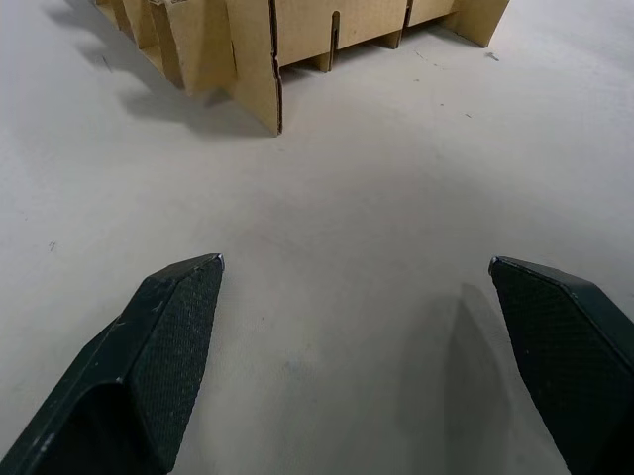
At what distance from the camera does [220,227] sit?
0.378 ft

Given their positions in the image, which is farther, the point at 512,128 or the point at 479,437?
the point at 512,128

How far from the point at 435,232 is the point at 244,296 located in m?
0.060

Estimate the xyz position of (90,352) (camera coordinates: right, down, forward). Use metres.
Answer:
(-0.036, 0.018, 0.062)

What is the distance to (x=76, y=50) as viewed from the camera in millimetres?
174

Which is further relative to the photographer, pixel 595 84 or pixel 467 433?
pixel 595 84

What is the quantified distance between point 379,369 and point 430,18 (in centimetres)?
18.3

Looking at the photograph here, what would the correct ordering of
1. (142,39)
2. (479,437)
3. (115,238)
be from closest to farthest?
(479,437), (115,238), (142,39)

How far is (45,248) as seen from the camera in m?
0.106

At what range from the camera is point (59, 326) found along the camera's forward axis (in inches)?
3.66

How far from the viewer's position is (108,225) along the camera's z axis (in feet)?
0.371

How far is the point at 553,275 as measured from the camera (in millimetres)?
79

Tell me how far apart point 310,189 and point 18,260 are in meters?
0.084

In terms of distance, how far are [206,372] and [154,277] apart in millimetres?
26

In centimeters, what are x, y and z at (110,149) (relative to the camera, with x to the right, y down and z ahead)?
(-7.1, -3.1, 13.4)

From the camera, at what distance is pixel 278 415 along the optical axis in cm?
8.5

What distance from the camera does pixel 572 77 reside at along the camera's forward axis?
186mm

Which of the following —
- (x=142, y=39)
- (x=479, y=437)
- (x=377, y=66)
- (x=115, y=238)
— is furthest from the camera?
(x=377, y=66)

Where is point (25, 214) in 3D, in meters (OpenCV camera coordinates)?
(-0.086, -0.007, 0.113)

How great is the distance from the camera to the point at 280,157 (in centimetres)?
13.7

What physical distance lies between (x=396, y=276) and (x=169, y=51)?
0.107 meters

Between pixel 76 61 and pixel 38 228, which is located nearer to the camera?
pixel 38 228

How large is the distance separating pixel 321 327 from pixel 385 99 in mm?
107
